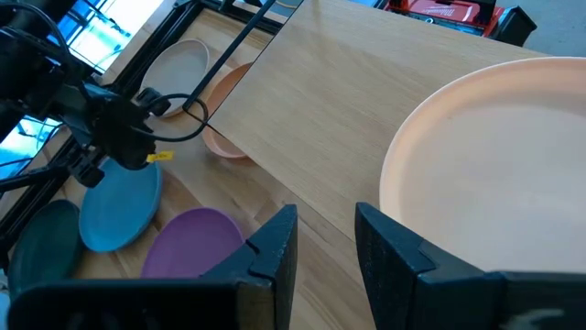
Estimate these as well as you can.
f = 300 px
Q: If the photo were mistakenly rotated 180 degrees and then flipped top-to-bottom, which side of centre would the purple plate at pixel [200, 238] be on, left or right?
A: right
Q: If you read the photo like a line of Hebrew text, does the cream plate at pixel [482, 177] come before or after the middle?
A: before
